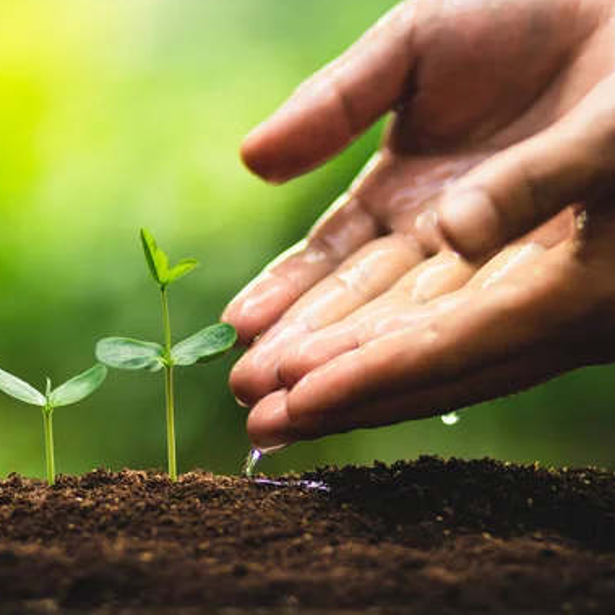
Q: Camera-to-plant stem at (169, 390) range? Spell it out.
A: Forty-four centimetres
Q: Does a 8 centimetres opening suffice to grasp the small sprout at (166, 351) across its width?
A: Yes
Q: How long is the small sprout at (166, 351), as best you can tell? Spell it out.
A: Nine centimetres
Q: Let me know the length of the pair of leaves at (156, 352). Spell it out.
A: Five centimetres
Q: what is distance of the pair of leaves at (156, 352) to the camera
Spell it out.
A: Forty-four centimetres
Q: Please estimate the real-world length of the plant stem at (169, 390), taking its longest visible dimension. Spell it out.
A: Seven centimetres
